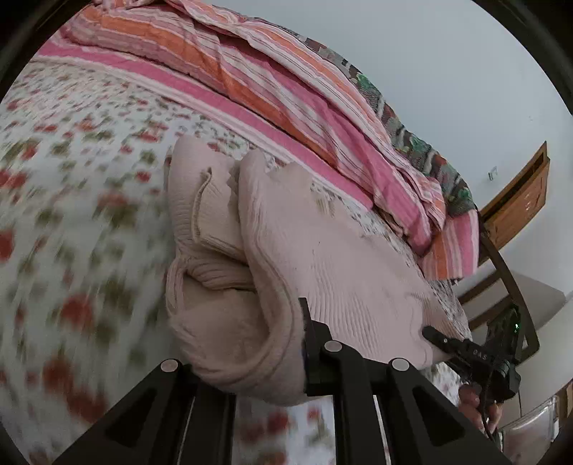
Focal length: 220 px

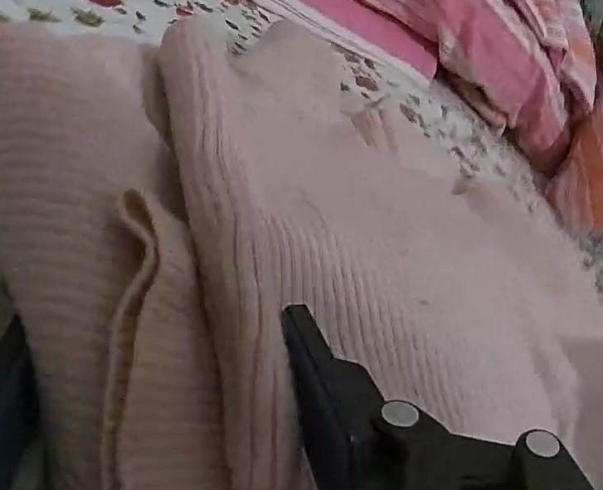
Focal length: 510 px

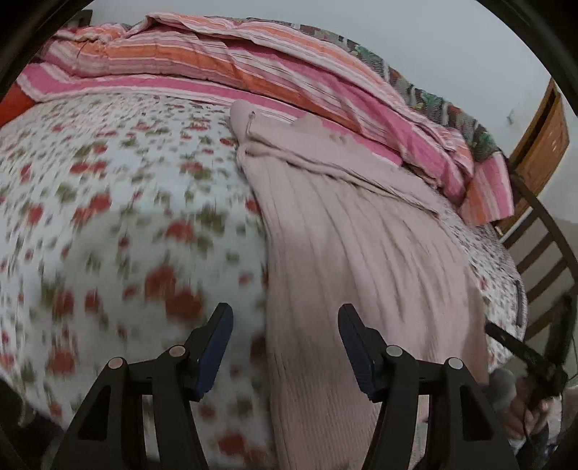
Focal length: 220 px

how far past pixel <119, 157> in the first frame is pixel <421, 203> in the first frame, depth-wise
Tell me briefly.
by 430 millimeters
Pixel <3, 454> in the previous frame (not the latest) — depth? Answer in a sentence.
It's 73 millimeters away.
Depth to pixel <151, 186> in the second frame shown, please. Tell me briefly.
Depth: 109 millimeters.
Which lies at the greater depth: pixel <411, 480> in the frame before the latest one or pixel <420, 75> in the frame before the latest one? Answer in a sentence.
Pixel <420, 75> in the frame before the latest one is farther.
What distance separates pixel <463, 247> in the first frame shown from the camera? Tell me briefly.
Maybe 535 millimeters.
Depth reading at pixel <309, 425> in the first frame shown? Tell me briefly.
Somewhere near 113 millimeters.
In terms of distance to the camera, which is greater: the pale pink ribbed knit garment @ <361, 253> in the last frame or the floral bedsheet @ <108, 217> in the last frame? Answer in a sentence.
The pale pink ribbed knit garment is further.
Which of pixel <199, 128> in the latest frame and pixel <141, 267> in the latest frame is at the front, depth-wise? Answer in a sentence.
The nearer one is pixel <141, 267> in the latest frame.
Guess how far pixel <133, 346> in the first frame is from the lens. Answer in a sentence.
The camera is 83 millimeters from pixel <133, 346> in the first frame.
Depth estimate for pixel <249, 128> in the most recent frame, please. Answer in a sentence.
I'd estimate 228 millimeters.
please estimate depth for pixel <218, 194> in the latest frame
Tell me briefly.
165 millimeters or so.
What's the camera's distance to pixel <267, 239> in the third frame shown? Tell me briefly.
Close to 156 millimeters.
